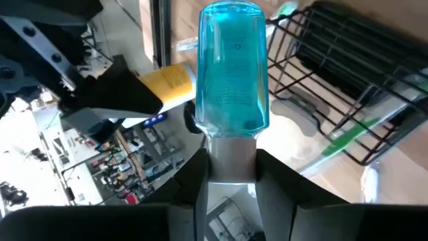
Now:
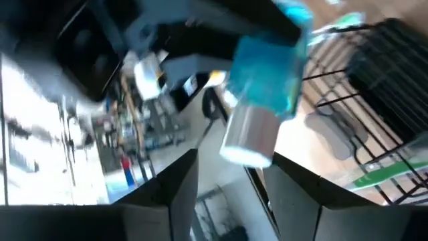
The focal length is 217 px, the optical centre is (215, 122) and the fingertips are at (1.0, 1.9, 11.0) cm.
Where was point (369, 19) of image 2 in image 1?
[301, 5]
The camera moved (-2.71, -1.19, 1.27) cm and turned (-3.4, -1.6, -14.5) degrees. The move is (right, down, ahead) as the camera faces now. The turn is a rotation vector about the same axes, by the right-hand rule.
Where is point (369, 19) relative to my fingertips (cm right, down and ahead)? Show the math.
Match in image 1: (301, 5)
Lens distortion: small
Corrected for the turn = (301, 5) rotated by (3.4, 1.6, 14.5) degrees = (340, 14)
Disparity in x = 340 − 369 = -29 px
Pixels from centre = 340 − 215 = 125 px
Depth = (focal length × move right − pixels from centre × move ahead) / disparity = (217 × (-2.71) − 125 × 1.27) / (-29) = (-588.07 − 158.75) / (-29) = -746.82 / (-29) = 25.8 cm
Right of the camera ≈ 18.5 cm
Down from the camera ≈ -12.5 cm
Offset = (right, down, depth) − fingertips = (18.5, -12.5, 25.8) − (1.0, 1.9, 11.0) = (17.5, -14.4, 14.8) cm
Between the fingers? no
